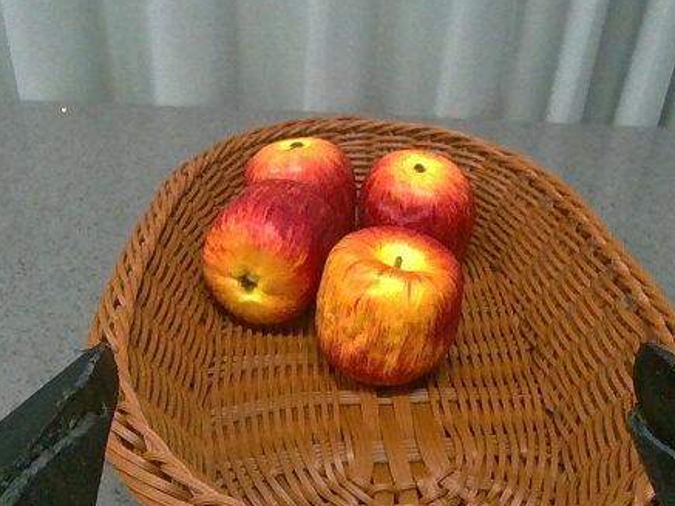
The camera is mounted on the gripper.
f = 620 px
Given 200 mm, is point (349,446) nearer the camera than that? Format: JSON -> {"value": false}
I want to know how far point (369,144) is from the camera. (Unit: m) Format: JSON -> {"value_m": 0.436}
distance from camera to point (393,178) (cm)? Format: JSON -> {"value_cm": 35.0}
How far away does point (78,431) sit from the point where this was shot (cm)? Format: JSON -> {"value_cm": 8.3}
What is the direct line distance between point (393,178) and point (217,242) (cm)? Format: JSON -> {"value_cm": 10.9}
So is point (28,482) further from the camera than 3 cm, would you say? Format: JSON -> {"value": true}
